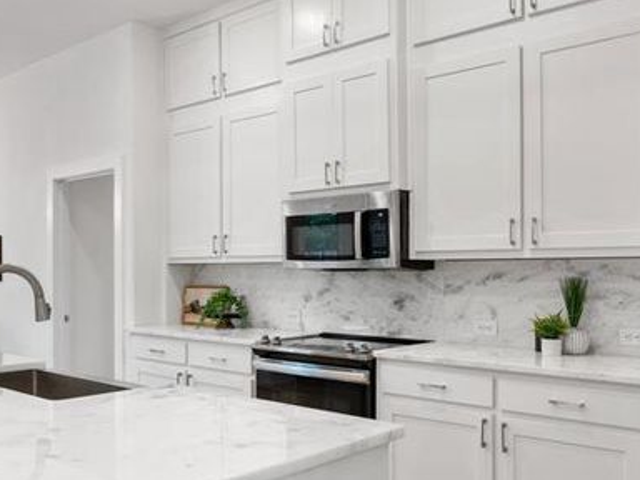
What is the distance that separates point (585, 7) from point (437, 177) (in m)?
0.91

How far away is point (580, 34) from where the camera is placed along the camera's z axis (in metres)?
3.13

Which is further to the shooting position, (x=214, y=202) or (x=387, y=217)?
(x=214, y=202)

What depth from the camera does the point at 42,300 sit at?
225 cm

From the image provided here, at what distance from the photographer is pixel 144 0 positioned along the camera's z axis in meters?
4.39

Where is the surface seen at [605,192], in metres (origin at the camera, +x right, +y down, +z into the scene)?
(1.09, -0.18, 3.06)

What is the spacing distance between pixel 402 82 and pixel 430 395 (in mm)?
1482

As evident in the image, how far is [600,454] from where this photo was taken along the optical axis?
9.25 ft

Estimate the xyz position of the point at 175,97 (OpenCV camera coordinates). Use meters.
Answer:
(-0.98, -0.96, 4.82)

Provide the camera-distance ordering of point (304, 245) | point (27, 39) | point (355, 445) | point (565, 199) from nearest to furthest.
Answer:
point (355, 445)
point (565, 199)
point (304, 245)
point (27, 39)

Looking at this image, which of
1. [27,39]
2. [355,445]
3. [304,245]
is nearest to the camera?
[355,445]

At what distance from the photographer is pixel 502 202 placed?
3327mm

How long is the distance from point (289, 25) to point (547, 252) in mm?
1838

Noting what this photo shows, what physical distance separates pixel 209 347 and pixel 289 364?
0.65 meters

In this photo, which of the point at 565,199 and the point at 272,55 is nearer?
the point at 565,199

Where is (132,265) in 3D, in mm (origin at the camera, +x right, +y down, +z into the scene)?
(-1243, 172, 4644)

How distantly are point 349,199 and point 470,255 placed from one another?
0.67 m

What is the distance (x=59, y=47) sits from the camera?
17.1 feet

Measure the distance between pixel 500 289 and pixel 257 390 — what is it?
130 centimetres

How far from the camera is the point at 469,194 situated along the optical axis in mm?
3433

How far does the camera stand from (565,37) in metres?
3.17

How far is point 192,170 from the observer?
15.4 feet
